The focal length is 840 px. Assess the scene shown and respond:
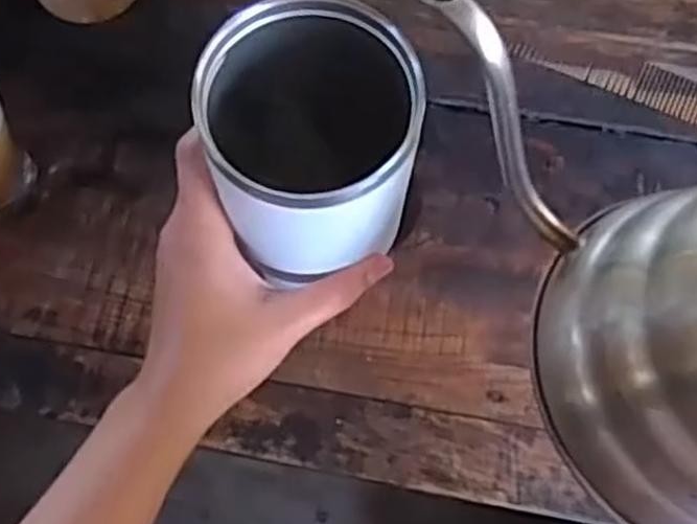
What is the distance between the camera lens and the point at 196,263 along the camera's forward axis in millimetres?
376

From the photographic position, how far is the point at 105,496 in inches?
14.47

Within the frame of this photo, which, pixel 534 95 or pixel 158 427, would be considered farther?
pixel 534 95

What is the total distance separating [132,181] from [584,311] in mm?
328

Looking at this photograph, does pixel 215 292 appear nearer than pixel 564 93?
Yes

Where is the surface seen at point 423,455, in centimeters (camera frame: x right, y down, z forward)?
(4.1, 10.8, 49.0)

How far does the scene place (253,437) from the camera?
0.492m

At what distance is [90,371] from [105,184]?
120 mm

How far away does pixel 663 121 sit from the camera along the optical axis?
55.7cm

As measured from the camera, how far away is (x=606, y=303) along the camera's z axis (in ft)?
0.985

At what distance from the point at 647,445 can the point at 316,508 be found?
1073mm

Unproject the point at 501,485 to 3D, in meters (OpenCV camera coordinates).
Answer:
(0.084, 0.123, 0.488)

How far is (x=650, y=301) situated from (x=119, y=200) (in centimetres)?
35.6

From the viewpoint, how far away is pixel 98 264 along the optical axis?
51.8cm

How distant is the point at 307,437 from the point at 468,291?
0.130 m

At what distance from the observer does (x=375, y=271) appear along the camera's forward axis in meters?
0.397

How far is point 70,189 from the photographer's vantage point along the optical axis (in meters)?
0.534

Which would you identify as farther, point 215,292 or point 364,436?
point 364,436

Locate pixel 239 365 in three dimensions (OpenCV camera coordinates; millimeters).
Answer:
(-50, 46, 386)

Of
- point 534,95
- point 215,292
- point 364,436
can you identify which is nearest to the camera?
point 215,292

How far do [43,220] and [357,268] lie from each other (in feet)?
0.790

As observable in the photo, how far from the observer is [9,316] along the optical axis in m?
0.507

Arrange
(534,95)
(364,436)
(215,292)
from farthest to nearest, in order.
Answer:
(534,95) > (364,436) > (215,292)
